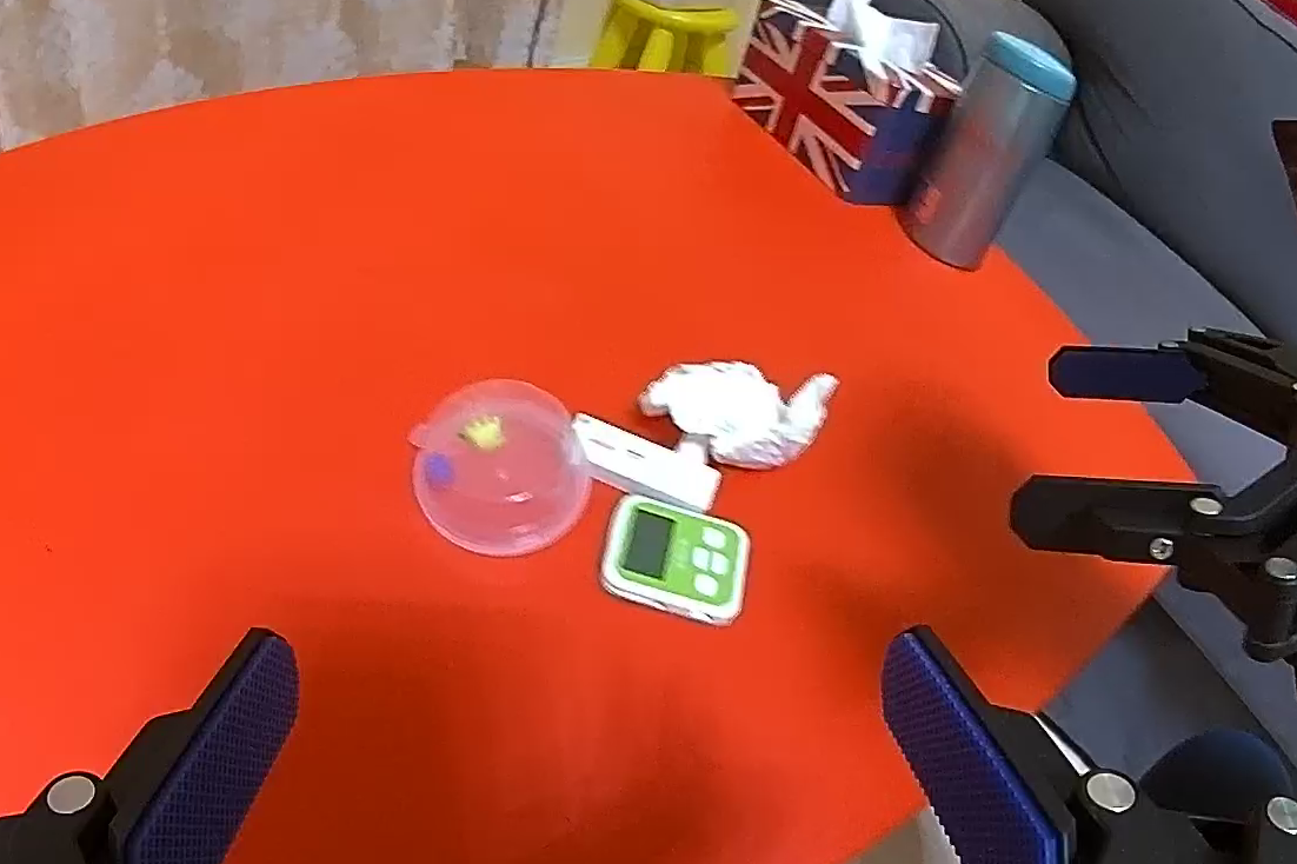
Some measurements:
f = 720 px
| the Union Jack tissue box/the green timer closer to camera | the green timer |
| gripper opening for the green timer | 5 cm |
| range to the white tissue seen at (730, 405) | 26 cm |
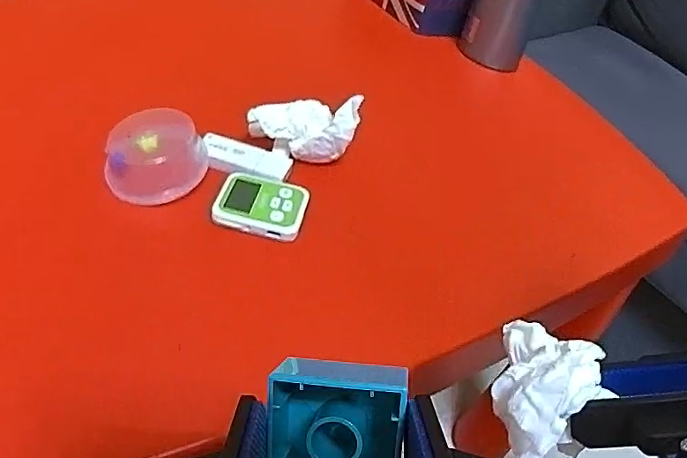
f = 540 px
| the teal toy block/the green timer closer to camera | the teal toy block |
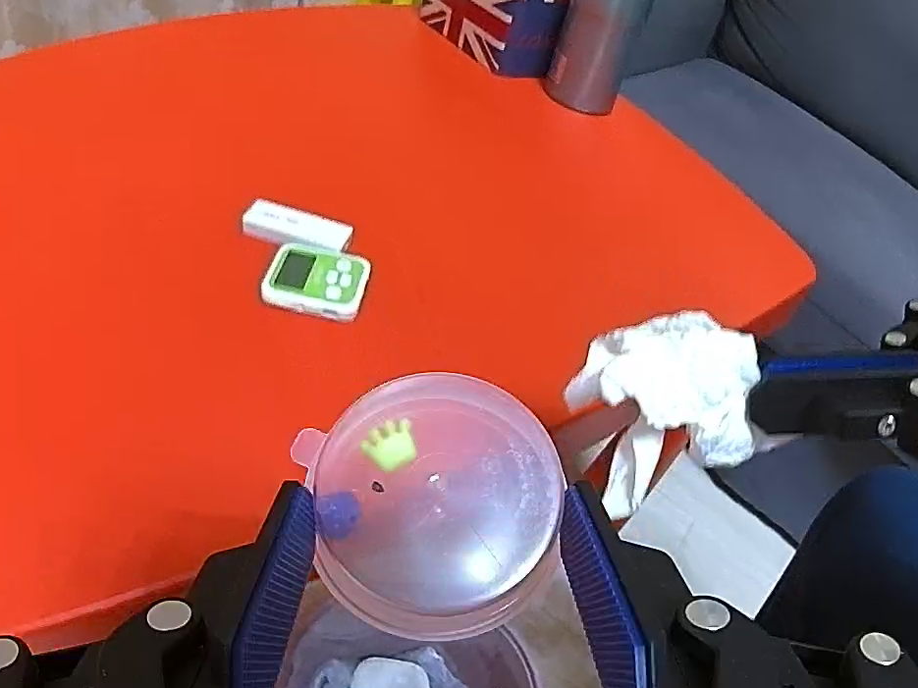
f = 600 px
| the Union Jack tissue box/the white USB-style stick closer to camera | the white USB-style stick |
